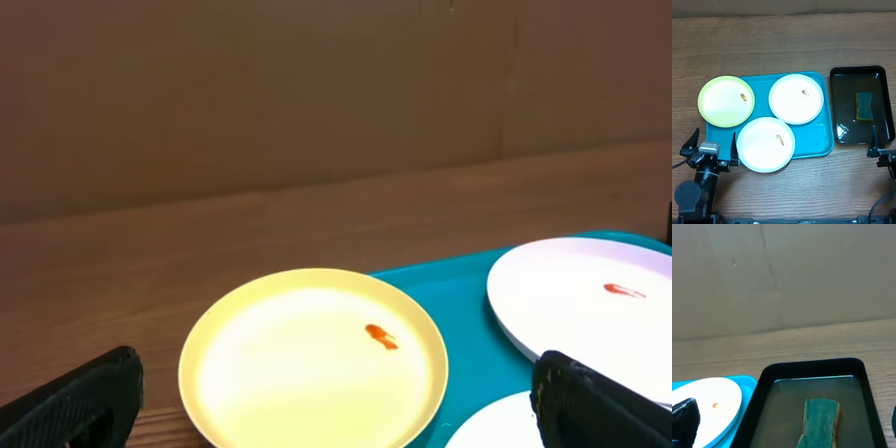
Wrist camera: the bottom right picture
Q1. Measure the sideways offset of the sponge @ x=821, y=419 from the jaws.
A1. right 3.5 centimeters

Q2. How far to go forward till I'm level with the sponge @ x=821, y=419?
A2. 13.2 centimeters

